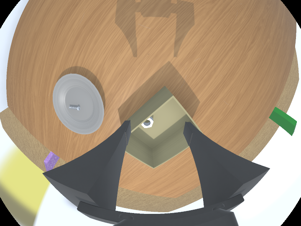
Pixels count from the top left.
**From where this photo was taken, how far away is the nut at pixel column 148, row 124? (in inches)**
9.7 inches

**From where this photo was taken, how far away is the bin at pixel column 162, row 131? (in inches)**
10.5 inches

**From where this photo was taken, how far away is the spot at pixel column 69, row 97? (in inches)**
8.3 inches

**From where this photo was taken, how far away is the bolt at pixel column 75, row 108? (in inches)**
8.5 inches

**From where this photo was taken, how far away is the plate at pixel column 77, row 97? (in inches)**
8.3 inches

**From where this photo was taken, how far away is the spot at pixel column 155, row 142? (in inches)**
11.1 inches

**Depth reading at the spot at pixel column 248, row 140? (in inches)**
13.2 inches

